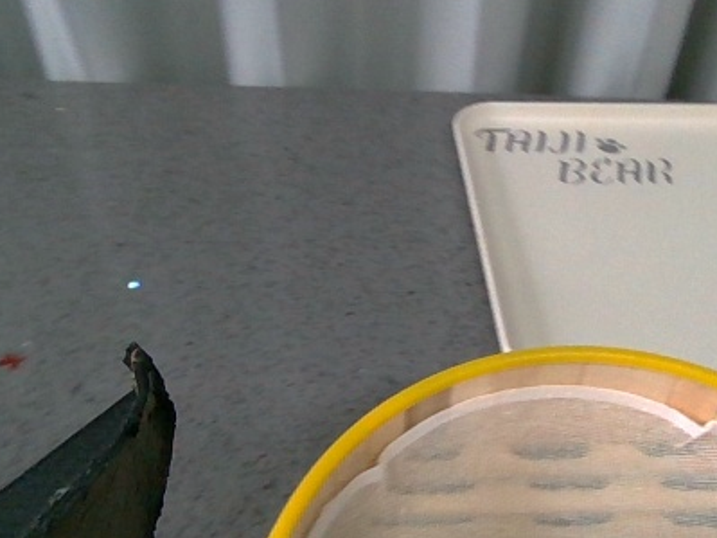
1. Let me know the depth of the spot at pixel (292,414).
roughly 330 millimeters
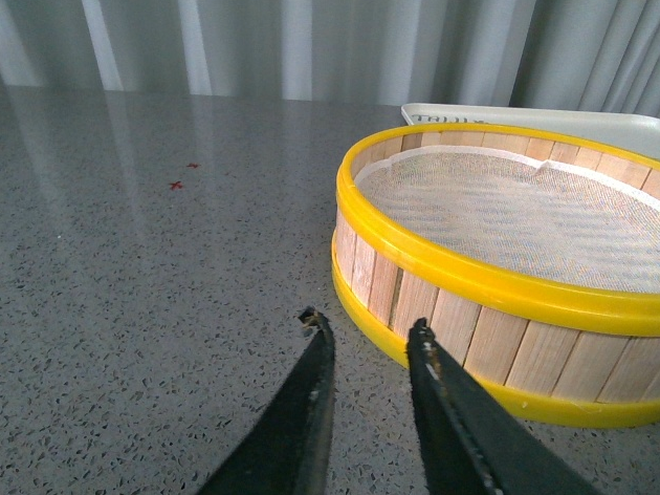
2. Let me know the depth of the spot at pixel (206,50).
roughly 629 millimeters
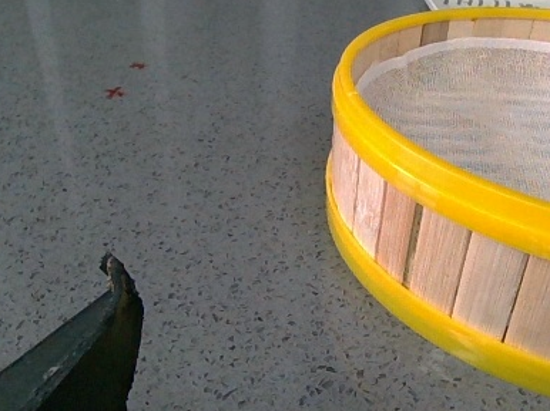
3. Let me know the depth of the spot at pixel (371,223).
roughly 207 millimeters
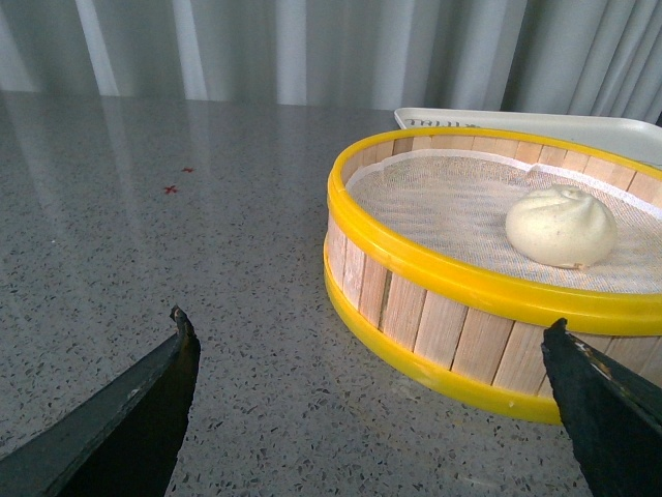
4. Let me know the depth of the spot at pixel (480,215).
roughly 289 millimeters
